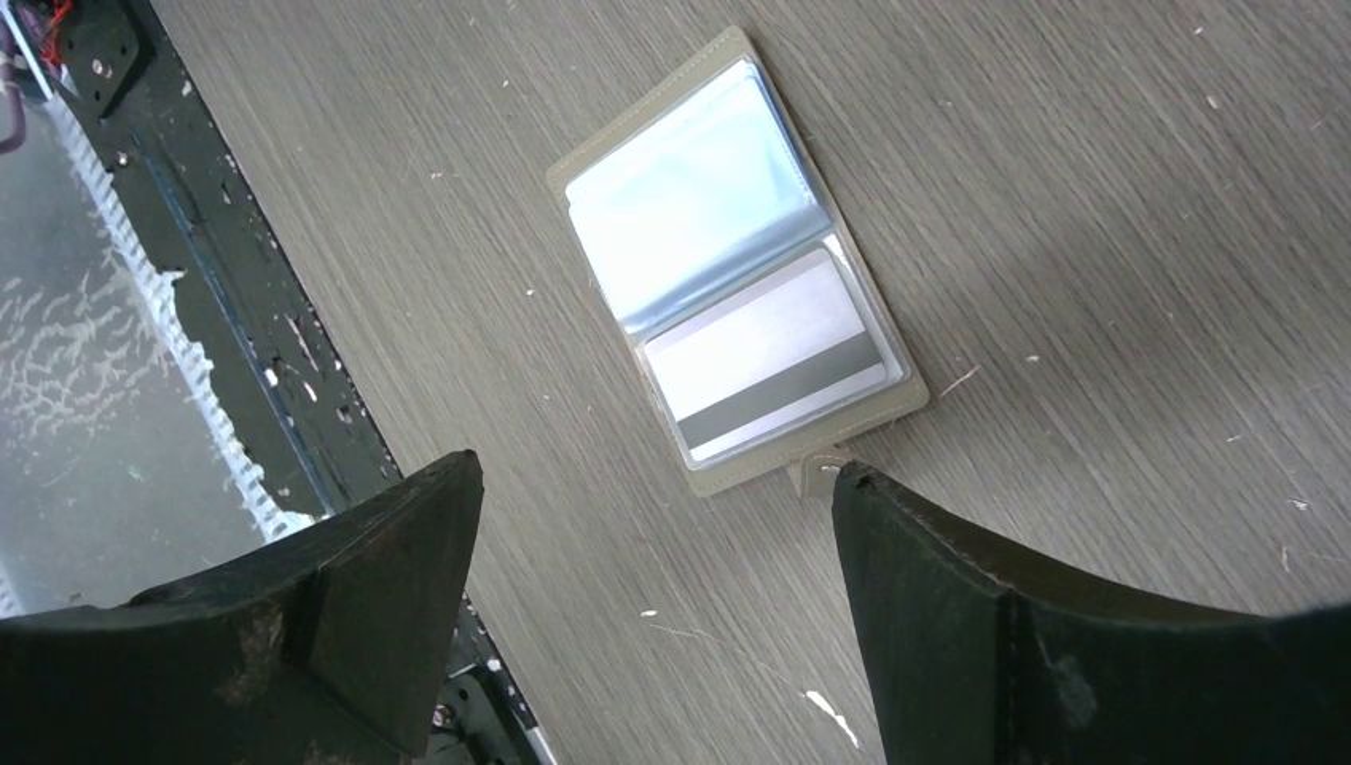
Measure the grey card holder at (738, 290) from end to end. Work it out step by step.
True span ≈ 15.9 cm
Opposite edges: (642, 100), (817, 453)
Span in the image = √((817 − 642)² + (453 − 100)²) = 394 px
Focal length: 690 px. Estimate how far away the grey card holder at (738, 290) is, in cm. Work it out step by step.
Distance from the camera = focal length × true span / span in the image = 690 × 15.9 / 394 = 27.8 cm
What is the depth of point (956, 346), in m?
0.247
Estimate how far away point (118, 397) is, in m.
0.475
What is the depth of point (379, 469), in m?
0.380
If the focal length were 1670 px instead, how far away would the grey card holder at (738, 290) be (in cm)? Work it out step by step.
Distance from the camera = focal length × true span / span in the image = 1670 × 15.9 / 394 = 67.4 cm
